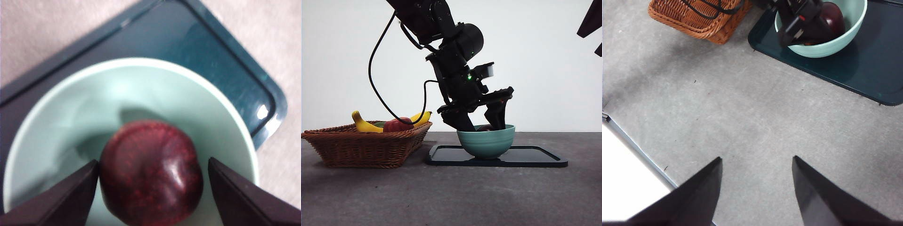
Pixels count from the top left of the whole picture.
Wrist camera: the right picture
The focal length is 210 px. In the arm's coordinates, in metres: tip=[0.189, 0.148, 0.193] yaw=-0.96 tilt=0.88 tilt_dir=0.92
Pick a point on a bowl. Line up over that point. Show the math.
Bowl: pixel (822, 47)
Going straight down, the gripper lands at: (803, 192)
Error right in the image ~ 0.049 m
Error up in the image ~ 0.161 m
Image right, in the arm's axes = (cos(yaw), sin(yaw)) = (cos(-0.96), sin(-0.96)) = (0.574, -0.819)
Image up, in the arm's axes = (-sin(yaw), cos(yaw)) = (0.819, 0.574)
Move = error right * image right + error up * image up = 0.049 * (0.574, -0.819) + 0.161 * (0.819, 0.574) = (0.160, 0.052) m
New position = tip + move = (0.189, 0.148) + (0.160, 0.052) = (0.349, 0.200) m
Distance to move = sqrt(0.160**2 + 0.052**2) = 0.168 m
Lined up before moving (within 0.02 m)? 0.168 >= 0.02, so no
